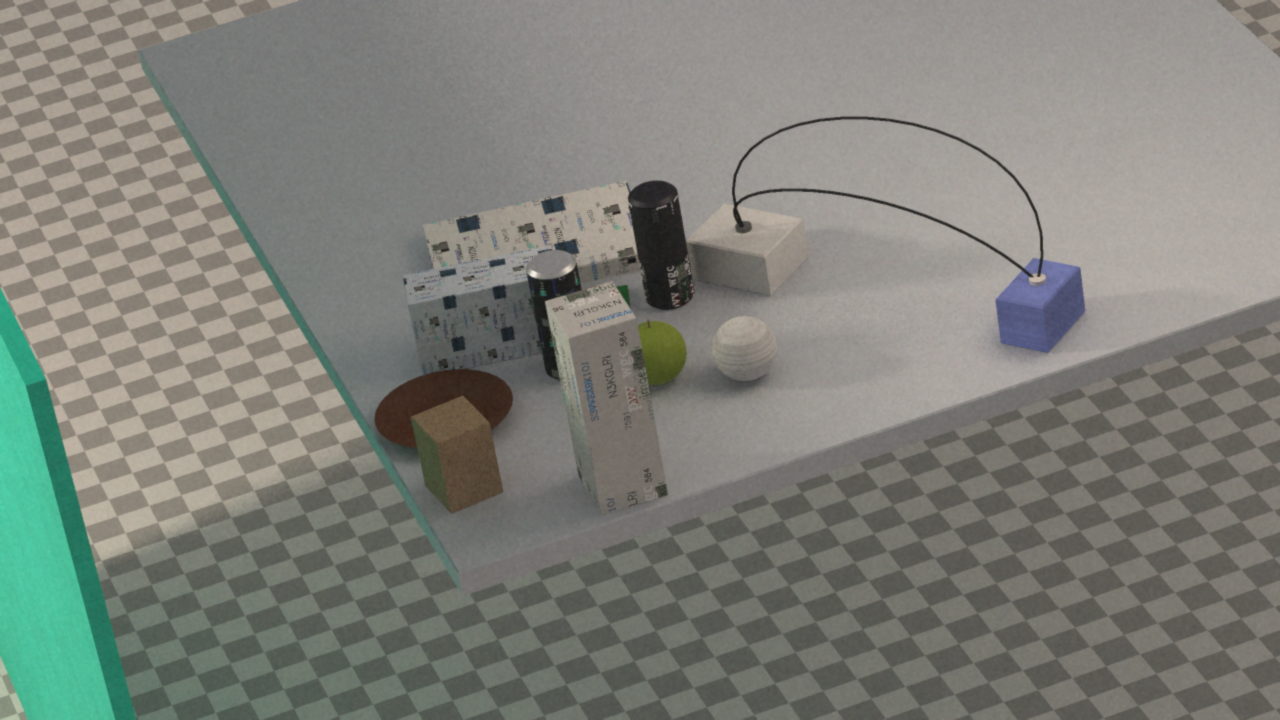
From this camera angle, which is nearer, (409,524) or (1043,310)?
(1043,310)

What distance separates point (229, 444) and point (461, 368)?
52.67 inches

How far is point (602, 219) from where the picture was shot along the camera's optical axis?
497.9 cm

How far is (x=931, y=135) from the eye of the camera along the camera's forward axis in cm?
506.6

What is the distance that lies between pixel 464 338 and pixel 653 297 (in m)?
0.210

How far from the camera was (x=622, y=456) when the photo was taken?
451.2 centimetres

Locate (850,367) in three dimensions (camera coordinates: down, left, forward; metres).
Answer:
(0.008, -0.217, 4.697)

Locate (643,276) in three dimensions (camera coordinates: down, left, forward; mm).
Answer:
(-89, -4, 4832)

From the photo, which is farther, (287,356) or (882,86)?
(287,356)

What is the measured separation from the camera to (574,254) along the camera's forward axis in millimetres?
4926

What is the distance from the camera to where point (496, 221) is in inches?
197.22

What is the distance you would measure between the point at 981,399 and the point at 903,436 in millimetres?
89

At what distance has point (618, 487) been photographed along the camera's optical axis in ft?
14.858

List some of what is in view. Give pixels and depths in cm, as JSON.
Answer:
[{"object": "ball", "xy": [744, 348], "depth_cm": 466.2}, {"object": "box", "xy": [473, 312], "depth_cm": 477.0}]

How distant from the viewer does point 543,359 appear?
476.0 cm

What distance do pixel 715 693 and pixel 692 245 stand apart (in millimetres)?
803

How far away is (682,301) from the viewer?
4.838 m
